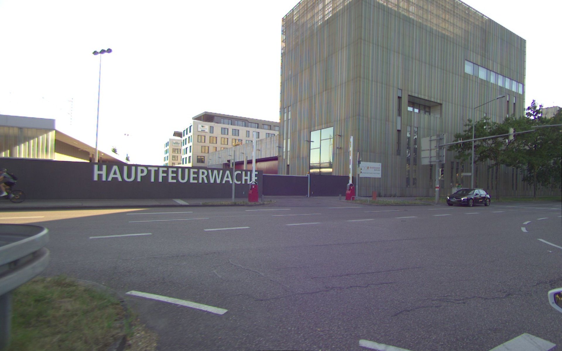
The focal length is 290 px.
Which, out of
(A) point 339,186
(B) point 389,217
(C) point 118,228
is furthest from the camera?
(A) point 339,186

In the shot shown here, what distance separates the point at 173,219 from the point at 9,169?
1373cm

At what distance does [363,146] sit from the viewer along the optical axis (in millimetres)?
32076

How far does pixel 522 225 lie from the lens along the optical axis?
418 inches

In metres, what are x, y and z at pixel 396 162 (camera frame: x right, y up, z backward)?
(13.79, 1.78, -34.96)

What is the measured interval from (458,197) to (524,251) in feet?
65.5

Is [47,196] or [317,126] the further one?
[317,126]

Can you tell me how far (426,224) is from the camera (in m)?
10.6

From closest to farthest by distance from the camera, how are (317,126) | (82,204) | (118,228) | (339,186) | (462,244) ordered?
1. (462,244)
2. (118,228)
3. (82,204)
4. (339,186)
5. (317,126)

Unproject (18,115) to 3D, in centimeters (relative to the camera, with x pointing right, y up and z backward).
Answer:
(-1605, 359, -1744)

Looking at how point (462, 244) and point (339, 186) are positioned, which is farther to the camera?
point (339, 186)

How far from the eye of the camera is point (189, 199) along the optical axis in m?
20.2

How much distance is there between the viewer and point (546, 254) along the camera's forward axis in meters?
6.27

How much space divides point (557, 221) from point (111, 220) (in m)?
17.8

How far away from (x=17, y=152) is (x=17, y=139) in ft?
2.52

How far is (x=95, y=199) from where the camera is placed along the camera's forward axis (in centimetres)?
1830

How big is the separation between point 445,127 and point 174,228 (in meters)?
41.4

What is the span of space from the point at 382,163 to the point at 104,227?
30.3m

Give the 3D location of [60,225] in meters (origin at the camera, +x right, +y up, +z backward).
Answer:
(-7.12, -1.47, -9.20)

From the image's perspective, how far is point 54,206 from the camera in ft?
49.2

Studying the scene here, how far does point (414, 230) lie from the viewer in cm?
908

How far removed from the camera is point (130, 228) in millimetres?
8809
